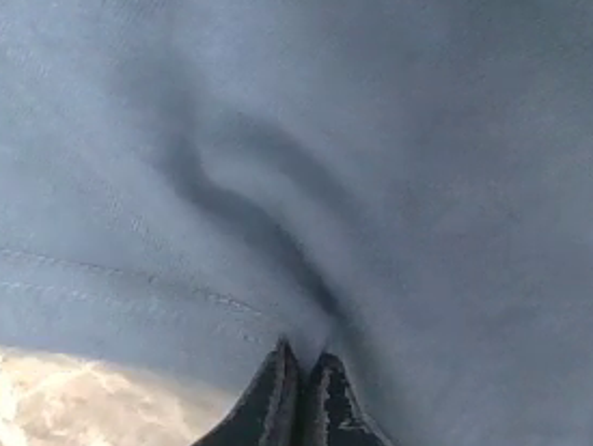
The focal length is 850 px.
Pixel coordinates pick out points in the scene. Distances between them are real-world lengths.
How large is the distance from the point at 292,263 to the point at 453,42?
0.154 feet

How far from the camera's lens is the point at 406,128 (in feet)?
0.443

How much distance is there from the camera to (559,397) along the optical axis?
0.157m

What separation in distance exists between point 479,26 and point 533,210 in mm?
33

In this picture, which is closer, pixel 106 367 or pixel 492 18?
pixel 492 18

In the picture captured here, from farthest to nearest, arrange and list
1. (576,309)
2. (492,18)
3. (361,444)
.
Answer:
(576,309) → (492,18) → (361,444)

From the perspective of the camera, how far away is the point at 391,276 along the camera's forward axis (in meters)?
0.148

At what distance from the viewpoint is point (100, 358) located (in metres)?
0.161

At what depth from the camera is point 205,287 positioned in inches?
6.00

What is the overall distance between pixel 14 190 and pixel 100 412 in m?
0.050

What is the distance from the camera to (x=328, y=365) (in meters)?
0.136

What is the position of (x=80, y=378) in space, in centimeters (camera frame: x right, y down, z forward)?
(-4.2, 3.0, 16.6)

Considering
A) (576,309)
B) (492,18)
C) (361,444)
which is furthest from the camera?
(576,309)

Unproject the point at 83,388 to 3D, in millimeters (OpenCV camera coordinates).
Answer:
(-42, 33, 167)

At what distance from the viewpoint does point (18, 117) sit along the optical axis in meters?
0.138

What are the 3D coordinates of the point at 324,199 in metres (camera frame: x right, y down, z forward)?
(0.005, -0.004, 0.141)

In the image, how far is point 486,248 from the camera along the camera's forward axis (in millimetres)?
144

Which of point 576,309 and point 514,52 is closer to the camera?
point 514,52

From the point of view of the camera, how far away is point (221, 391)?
0.164 meters

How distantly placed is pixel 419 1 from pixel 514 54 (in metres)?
0.017

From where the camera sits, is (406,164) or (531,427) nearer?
(406,164)

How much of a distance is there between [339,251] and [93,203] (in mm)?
43

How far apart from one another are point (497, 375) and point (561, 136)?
1.91 inches
